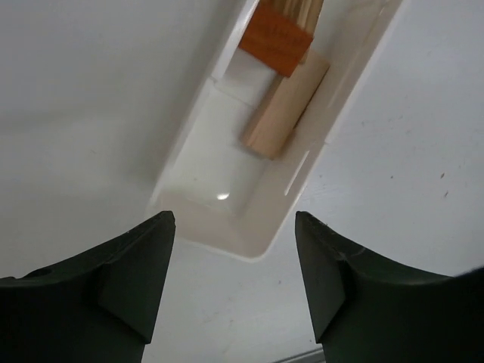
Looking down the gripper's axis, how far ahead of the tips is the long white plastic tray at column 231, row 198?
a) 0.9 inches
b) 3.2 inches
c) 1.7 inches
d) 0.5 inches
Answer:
b
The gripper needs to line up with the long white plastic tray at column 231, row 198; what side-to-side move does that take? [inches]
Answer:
0.2 inches to the left.
